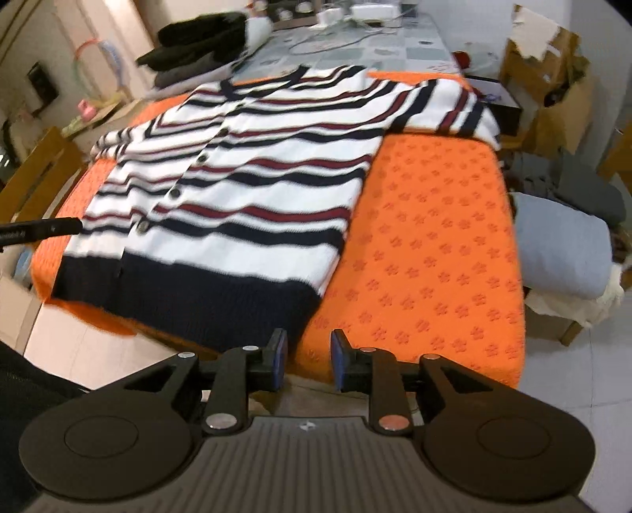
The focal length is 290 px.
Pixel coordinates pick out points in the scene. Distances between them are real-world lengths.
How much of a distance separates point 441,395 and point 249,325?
184 millimetres

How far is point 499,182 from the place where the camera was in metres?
0.271

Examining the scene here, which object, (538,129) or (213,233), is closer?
(213,233)

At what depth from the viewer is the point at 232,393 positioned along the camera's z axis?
0.067 m

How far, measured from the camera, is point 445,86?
0.340m

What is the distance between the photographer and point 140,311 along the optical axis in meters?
0.273

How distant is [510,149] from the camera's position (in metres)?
0.783

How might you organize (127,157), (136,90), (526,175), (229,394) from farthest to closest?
(136,90)
(526,175)
(127,157)
(229,394)

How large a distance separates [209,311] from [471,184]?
0.293 metres

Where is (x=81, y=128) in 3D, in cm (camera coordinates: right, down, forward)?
(-256.5, -155.2, 228.4)

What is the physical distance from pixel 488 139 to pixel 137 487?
0.425 m

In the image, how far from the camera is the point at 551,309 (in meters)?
0.554

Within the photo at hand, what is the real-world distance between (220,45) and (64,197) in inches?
31.46

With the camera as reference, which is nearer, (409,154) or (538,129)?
(409,154)

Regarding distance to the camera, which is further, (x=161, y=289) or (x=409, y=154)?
(x=409, y=154)

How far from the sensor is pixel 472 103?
33.5 cm

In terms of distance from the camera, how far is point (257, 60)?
645 millimetres

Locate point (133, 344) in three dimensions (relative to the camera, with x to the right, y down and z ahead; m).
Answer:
(-0.825, 0.366, 1.171)

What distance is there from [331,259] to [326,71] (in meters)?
0.421

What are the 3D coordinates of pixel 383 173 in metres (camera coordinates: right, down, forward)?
(0.081, -0.102, 0.305)

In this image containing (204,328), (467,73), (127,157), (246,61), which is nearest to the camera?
(204,328)

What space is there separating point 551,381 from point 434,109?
1.034m

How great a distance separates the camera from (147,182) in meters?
0.393
